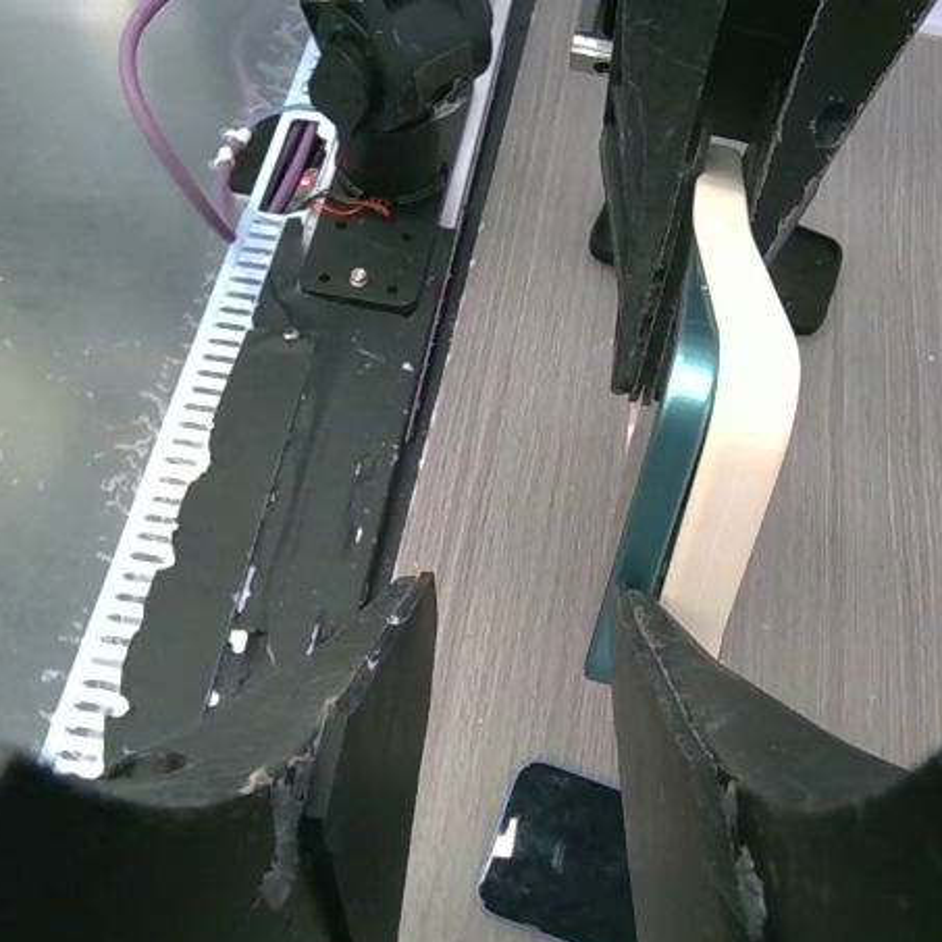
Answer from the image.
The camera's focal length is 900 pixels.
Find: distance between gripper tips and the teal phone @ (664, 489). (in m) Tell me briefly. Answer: Distance from the fingertips to the teal phone @ (664, 489): 0.031 m.
